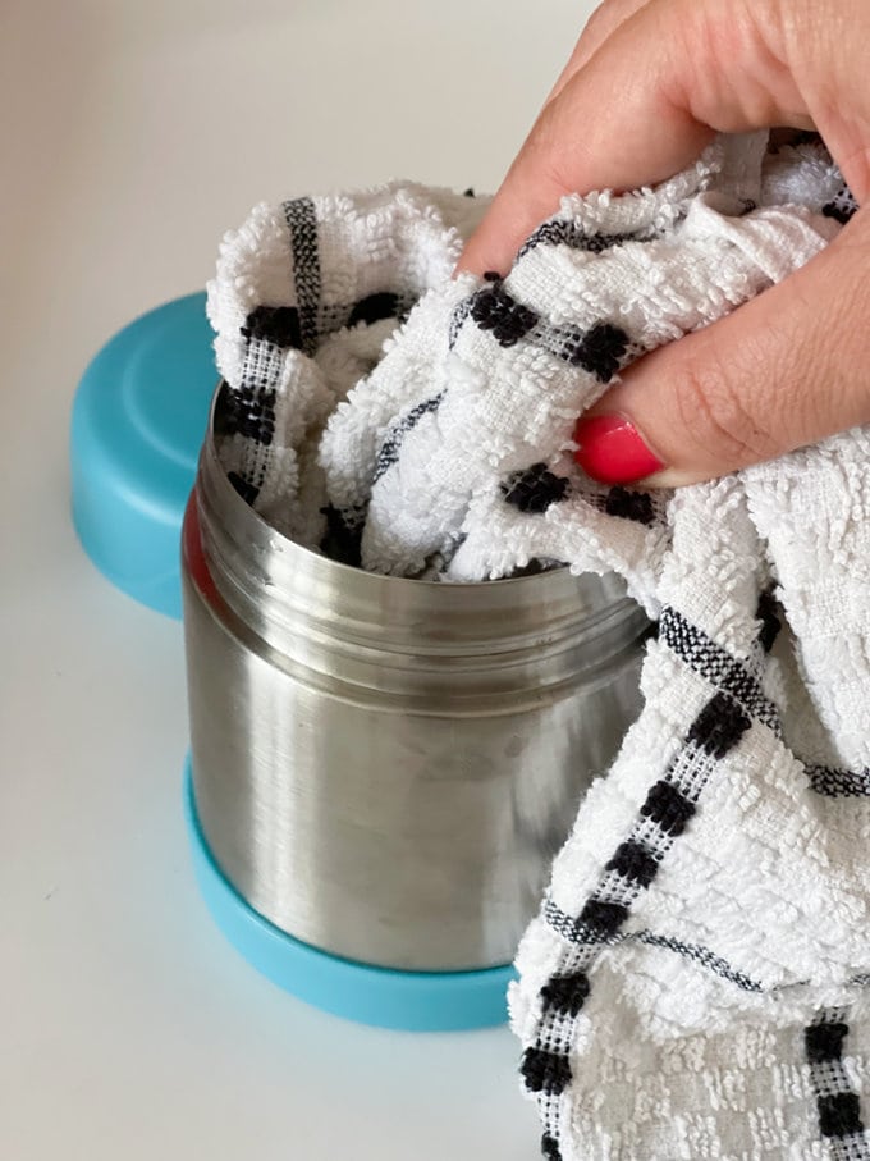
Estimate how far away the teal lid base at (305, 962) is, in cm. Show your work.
Endpoints: (183, 814), (506, 1023)
Actual size ≈ 9.3 cm
Size in the image = √((506 - 183)² + (1023 - 814)²) = 385 px
Focal length ≈ 1440 px
Depth = focal length × actual size / size in the image = 1440 × 9.3 / 385 = 34.8 cm
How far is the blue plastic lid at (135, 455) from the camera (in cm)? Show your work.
Endpoints: (196, 292), (145, 606)
Actual size ≈ 10.0 cm
Size in the image = √((196 - 145)² + (606 - 292)²) = 318 px
Depth = focal length × actual size / size in the image = 1440 × 10.0 / 318 = 45.3 cm
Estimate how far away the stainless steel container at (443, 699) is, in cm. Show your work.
Endpoints: (189, 500), (639, 714)
Actual size ≈ 10.3 cm
Size in the image = √((639 - 189)² + (714 - 500)²) = 498 px
Depth = focal length × actual size / size in the image = 1440 × 10.3 / 498 = 29.8 cm
